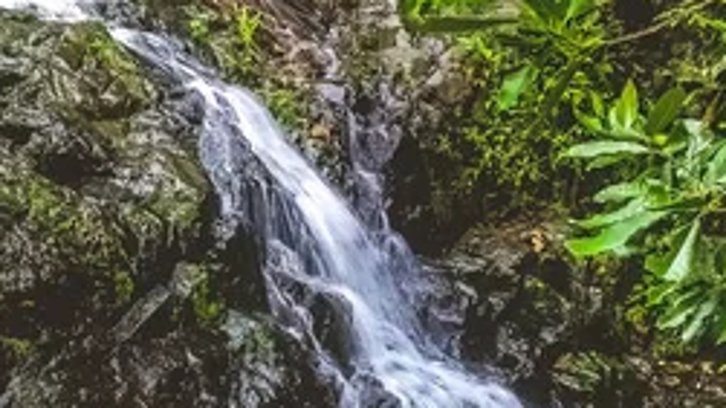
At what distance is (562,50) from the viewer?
2.66 m

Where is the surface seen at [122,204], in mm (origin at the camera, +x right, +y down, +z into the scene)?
(-1212, 0, 5130)

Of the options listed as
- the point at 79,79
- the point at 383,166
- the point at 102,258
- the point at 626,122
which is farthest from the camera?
the point at 383,166

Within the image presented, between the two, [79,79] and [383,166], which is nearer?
[79,79]

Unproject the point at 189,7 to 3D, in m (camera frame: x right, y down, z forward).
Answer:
(-1.23, -1.37, 7.31)

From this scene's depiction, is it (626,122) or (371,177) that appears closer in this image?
(626,122)

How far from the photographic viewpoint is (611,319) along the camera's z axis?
6.88m

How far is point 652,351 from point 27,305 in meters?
4.24

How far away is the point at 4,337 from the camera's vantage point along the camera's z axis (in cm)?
427

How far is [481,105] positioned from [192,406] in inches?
137

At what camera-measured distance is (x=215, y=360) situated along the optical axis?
4828mm

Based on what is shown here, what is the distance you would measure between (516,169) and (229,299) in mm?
2738

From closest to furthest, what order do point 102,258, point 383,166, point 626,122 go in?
1. point 626,122
2. point 102,258
3. point 383,166

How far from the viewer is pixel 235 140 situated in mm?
6172

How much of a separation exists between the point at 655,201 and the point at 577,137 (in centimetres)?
505

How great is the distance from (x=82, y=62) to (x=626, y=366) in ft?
12.7

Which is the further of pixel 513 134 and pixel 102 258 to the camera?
pixel 513 134

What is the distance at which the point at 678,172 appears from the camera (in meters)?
2.59

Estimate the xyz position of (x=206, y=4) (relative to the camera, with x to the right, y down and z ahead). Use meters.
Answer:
(-1.11, -1.40, 7.37)

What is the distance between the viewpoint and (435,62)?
7353 mm

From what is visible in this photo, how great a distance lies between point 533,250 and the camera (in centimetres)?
693

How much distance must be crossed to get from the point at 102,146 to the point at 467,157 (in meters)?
2.71

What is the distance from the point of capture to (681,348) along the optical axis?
6.85 metres
